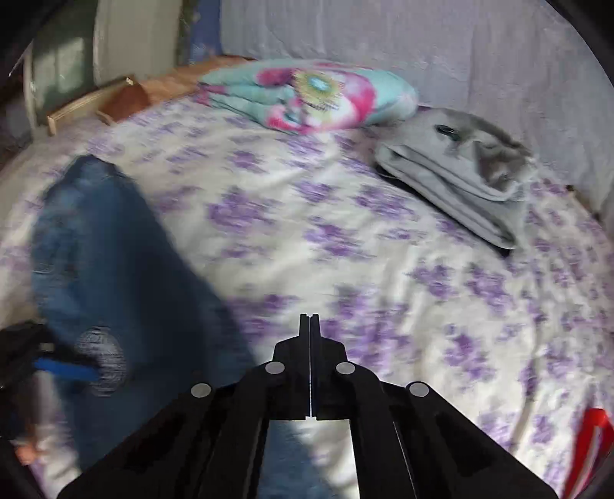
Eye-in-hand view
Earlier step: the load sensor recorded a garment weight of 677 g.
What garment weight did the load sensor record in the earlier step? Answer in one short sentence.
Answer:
The load sensor recorded a garment weight of 677 g.
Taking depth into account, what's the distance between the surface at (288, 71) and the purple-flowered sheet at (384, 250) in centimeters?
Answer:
33.1 centimetres
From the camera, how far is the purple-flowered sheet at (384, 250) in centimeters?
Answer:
22.2 centimetres
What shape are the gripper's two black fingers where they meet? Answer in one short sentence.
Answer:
They taper to a narrow, pointed tip.
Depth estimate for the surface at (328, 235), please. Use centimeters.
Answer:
22.4 centimetres
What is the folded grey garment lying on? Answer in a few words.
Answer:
On the flower-patterned sheet
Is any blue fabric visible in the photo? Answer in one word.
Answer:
Yes
